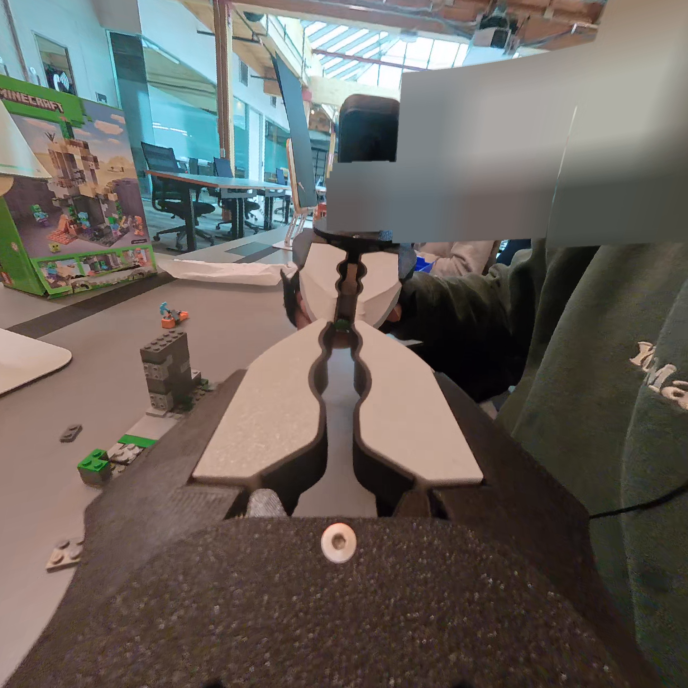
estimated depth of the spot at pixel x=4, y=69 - 3.4 metres
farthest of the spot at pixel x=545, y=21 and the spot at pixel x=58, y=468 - the spot at pixel x=545, y=21
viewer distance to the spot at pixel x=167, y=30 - 4.6 metres
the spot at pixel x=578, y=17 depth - 3.6 metres
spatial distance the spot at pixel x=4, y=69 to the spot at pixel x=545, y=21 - 6.6 metres
